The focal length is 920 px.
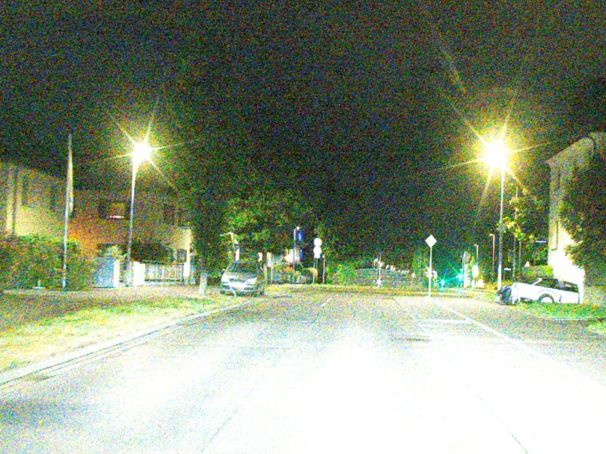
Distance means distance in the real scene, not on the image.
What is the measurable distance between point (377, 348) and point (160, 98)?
1583 centimetres

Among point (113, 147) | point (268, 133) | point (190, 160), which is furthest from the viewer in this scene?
point (113, 147)

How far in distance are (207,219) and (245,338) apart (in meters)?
12.3

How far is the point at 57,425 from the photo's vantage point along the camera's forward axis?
28.1ft

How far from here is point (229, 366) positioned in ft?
44.4

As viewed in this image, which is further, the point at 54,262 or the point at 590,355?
the point at 54,262

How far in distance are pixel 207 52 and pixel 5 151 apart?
1971 centimetres

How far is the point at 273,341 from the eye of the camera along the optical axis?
17.7m

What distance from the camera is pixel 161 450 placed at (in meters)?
7.62

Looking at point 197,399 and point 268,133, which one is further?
point 268,133

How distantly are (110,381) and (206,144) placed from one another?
70.6 ft

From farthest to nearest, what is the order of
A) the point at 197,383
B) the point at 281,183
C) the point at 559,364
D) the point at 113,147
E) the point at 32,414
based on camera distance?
the point at 113,147, the point at 281,183, the point at 559,364, the point at 197,383, the point at 32,414

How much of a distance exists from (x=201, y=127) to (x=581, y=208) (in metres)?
12.7

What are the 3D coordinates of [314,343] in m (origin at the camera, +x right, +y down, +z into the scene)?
(0.23, 2.12, 17.39)

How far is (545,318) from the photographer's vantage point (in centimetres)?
2697

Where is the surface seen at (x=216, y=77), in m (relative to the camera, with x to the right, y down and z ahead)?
(-2.80, -4.66, 30.40)

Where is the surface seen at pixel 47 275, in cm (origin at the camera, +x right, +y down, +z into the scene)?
(-1026, 189, 3780)

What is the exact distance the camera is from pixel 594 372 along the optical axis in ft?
43.1

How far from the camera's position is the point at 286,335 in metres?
19.0

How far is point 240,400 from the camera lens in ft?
33.9

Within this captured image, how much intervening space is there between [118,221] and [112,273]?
23.6 m

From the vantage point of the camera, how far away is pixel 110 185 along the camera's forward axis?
212ft

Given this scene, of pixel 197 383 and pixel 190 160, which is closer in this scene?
pixel 197 383
